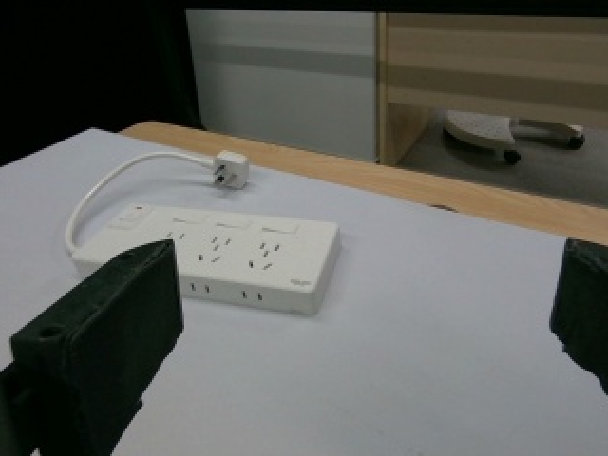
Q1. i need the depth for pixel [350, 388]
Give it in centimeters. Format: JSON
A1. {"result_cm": 25.4}

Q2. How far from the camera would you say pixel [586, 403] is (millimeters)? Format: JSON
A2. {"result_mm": 227}

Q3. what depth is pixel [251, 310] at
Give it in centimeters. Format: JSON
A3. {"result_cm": 31.7}

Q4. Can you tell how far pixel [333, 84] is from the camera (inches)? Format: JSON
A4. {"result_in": 60.9}

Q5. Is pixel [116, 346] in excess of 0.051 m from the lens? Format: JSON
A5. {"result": true}

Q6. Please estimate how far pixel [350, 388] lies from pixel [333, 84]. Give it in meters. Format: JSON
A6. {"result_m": 1.445}

